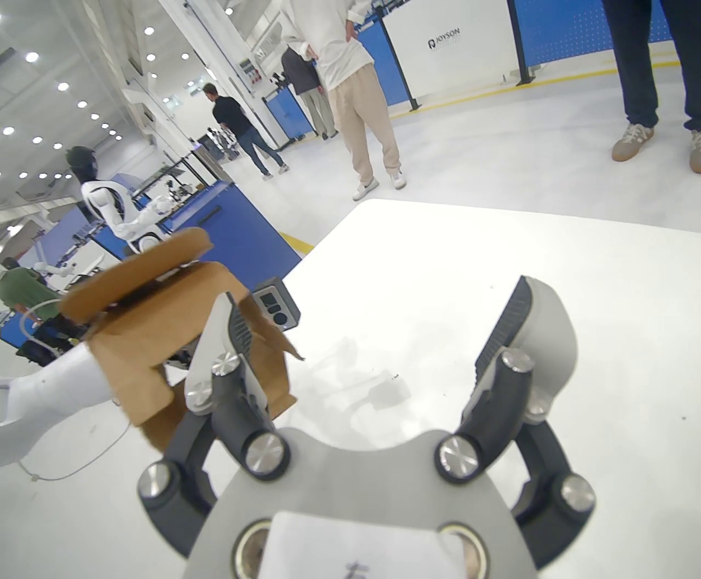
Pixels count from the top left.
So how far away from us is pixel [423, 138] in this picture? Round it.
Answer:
2.6 meters
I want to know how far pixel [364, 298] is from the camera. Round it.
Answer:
0.5 meters
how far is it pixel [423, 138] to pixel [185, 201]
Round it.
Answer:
2.2 meters
